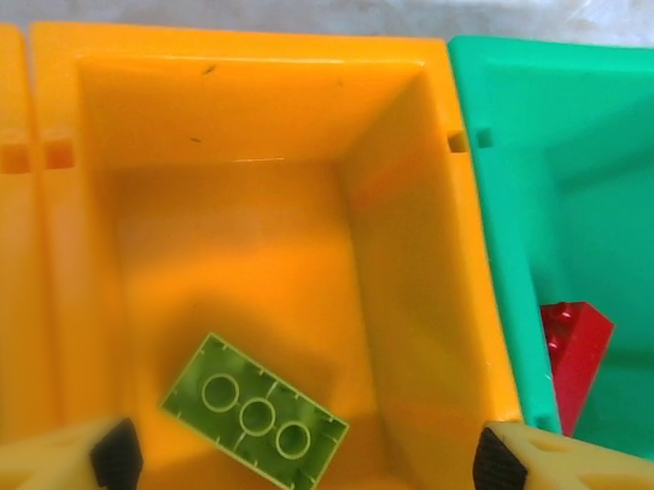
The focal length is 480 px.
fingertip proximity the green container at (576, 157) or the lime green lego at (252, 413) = The lime green lego.
